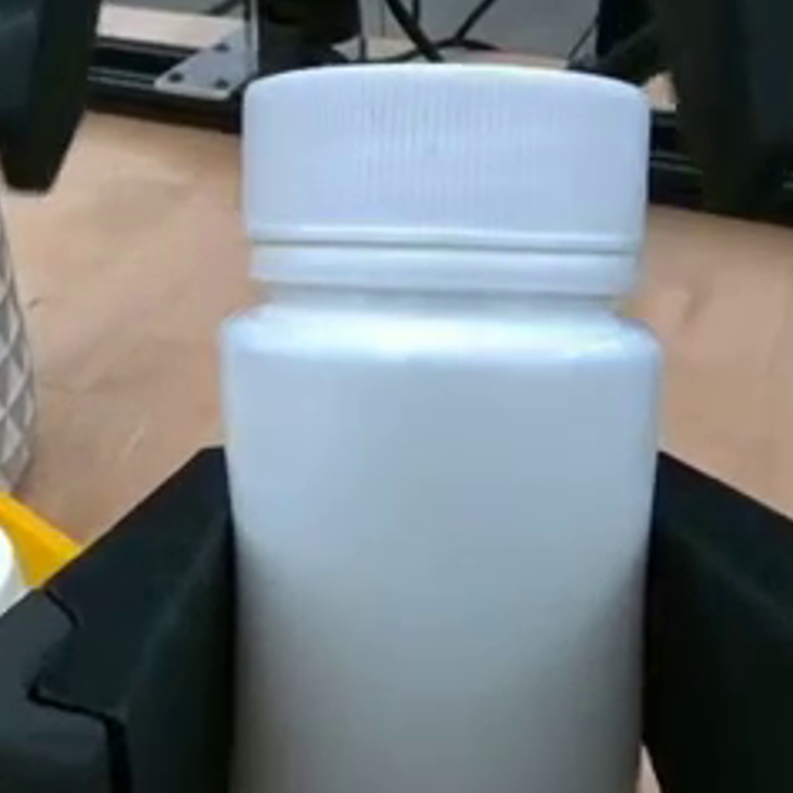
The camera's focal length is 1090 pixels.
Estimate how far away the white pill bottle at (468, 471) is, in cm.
8.7
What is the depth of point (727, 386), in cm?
41.1
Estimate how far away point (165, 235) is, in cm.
52.8
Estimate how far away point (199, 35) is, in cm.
77.4
